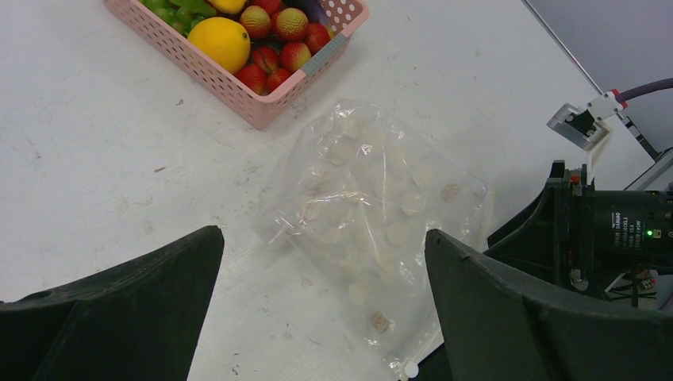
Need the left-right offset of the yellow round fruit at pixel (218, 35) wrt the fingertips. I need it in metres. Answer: left: 0.129 m
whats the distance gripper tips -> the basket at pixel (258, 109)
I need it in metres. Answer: 0.273 m
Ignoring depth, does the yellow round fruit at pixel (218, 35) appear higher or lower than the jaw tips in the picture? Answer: higher
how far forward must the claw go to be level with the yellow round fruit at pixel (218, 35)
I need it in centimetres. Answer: 30.0 cm
